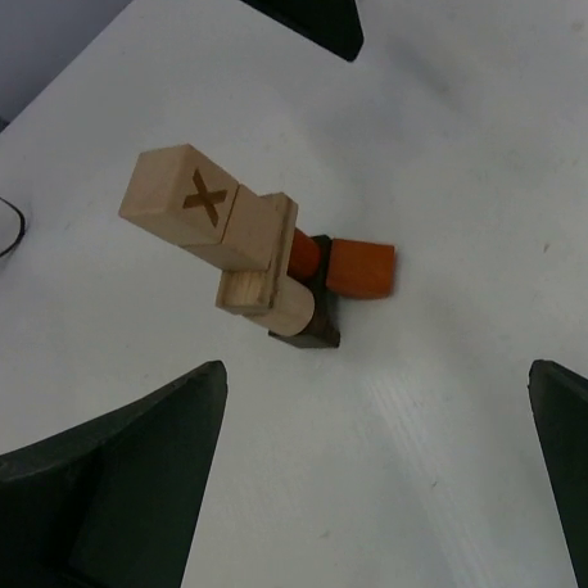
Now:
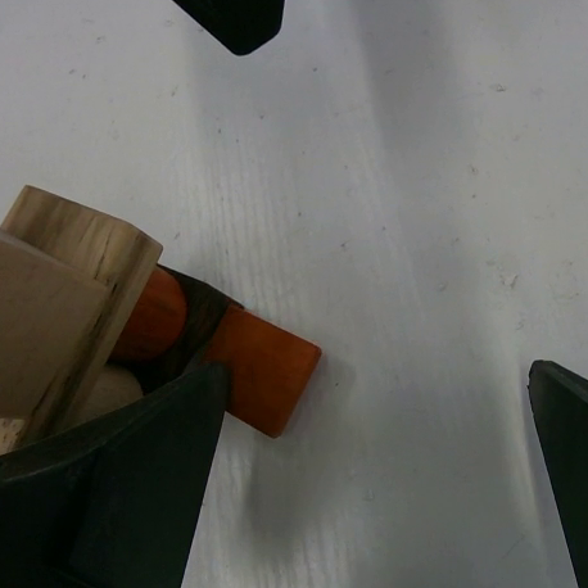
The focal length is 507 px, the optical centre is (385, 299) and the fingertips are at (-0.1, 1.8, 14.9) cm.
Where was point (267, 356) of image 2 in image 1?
[363, 261]
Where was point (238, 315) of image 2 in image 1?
[340, 243]
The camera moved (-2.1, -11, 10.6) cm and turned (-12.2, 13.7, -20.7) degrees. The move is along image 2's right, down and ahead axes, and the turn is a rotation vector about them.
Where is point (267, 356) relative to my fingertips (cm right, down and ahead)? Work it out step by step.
Same point in image 1: (363, 261)
Lens distortion: small
With the camera's turn undone = (363, 261) rotated by (12.2, -13.7, 20.7) degrees = (273, 119)
Disparity in y = 119 - 356 = -237 px
Pixels from centre = 119 - 299 = -180 px
Depth = (focal length * move down - pixels from centre * move ahead) / disparity = (507 * (-11) - (-180) * 10.6) / (-237) = (-5577 - (-1908)) / (-237) = -3669 / (-237) = 15.5 cm
Right of the camera = (x - centre x) * depth / focal length = (267 - 385) * 15.5 / 507 = -3.6 cm
Down from the camera = (y - centre y) * depth / focal length = (356 - 299) * 15.5 / 507 = 1.7 cm
From the fingertips = (right, down, depth) - fingertips = (-3.6, 1.7, 15.5) - (-0.1, 1.8, 14.9) = (-3.5, -0.1, 0.6) cm
Would the fingertips close on that exact spot? maybe
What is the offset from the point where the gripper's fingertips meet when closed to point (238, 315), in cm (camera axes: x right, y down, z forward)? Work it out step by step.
Same point in image 1: (340, 243)
Lens distortion: small
With the camera's turn undone = (340, 243) rotated by (12.2, -13.7, 20.7) degrees = (256, 89)
Disparity in y = 89 - 315 = -226 px
Pixels from centre = 89 - 299 = -210 px
Depth = (focal length * move down - pixels from centre * move ahead) / disparity = (507 * (-11) - (-210) * 10.6) / (-226) = (-5577 - (-2226)) / (-226) = -3351 / (-226) = 14.8 cm
Right of the camera = (x - centre x) * depth / focal length = (238 - 385) * 14.8 / 507 = -4.3 cm
Down from the camera = (y - centre y) * depth / focal length = (315 - 299) * 14.8 / 507 = 0.5 cm
From the fingertips = (right, down, depth) - fingertips = (-4.3, 0.5, 14.8) - (-0.1, 1.8, 14.9) = (-4.2, -1.3, -0.1) cm
Would the fingertips close on that exact spot? maybe
